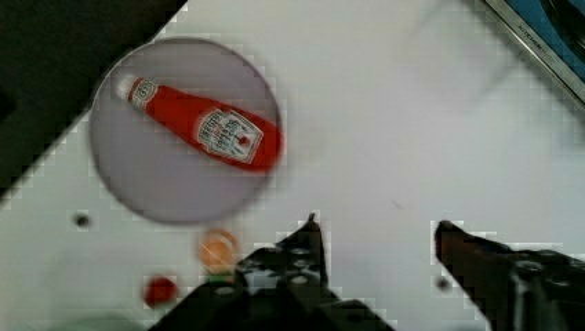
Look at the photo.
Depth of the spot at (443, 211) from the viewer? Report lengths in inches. Approx. 20.0in.
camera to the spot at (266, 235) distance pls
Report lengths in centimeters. Approx. 50.7cm.
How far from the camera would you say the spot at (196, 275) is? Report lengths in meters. Approx. 0.511m.
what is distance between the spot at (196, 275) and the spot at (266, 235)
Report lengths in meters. Approx. 0.098m.
